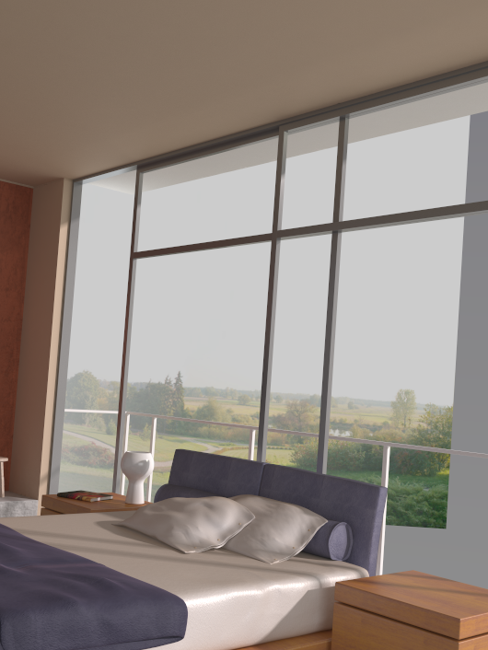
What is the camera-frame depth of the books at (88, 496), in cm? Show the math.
Edge pixels: (57, 493), (112, 499)
True size across the line of sight ≈ 37.3 cm
Apparent size = √((112 - 57)² + (499 - 493)²) = 55 px
Focal length ≈ 820 px
Depth = focal length × true size / apparent size = 820 × 37.3 / 55 = 556.1 cm
